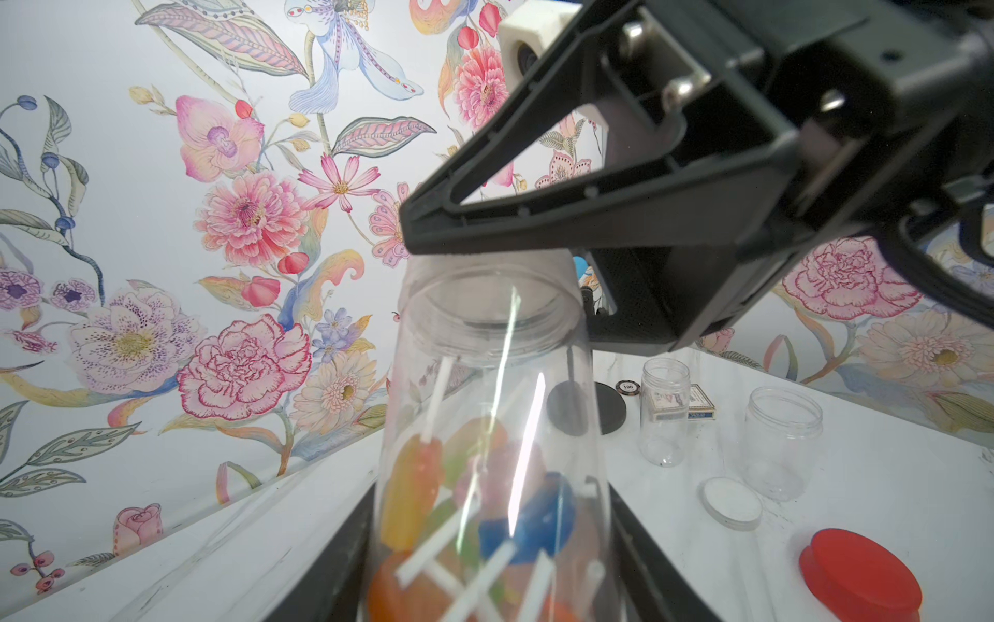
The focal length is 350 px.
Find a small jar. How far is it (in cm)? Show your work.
Position in the image: (781, 433)
Opposite edges: (770, 498), (789, 389)
Size in pixels = √((789 − 770)² + (498 − 389)²) = 111 px
True size ≈ 11.7 cm
Distance = focal length × true size / size in pixels = 350 × 11.7 / 111 = 36.9 cm
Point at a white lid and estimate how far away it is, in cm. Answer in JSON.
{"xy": [730, 499], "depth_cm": 38.6}
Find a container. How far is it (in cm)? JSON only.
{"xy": [492, 542], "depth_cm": 5.9}
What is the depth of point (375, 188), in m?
0.54
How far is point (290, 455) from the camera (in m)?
0.53
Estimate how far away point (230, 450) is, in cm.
48.6
